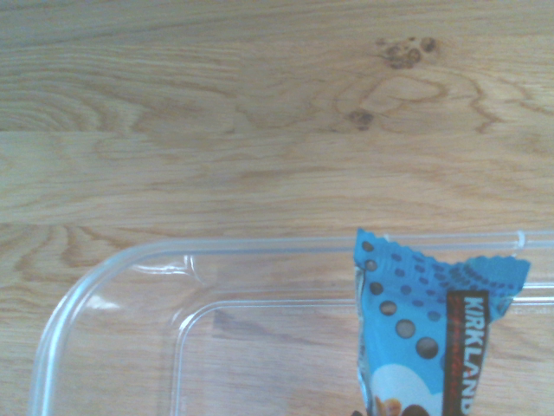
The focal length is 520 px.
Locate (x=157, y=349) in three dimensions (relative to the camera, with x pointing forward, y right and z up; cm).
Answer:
(25.1, -5.8, -7.0)

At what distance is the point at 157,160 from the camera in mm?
272

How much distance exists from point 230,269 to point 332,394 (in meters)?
0.07

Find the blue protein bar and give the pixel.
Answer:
[429,330]

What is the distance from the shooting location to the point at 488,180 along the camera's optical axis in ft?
0.80

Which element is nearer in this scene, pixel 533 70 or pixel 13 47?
pixel 533 70

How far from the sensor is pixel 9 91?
298mm

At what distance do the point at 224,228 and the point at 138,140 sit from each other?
0.07 m

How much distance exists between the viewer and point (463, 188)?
9.67 inches

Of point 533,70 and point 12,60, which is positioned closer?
point 533,70

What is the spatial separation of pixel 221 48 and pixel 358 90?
77mm

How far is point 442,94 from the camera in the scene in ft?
0.84

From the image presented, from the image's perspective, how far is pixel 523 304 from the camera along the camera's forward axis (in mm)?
233

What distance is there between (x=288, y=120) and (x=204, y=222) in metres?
0.07

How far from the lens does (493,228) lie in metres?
0.24

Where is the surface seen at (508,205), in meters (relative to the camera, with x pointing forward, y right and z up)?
(0.241, 0.105, -0.001)

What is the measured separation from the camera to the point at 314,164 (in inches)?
10.19

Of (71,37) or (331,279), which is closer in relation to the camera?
(331,279)
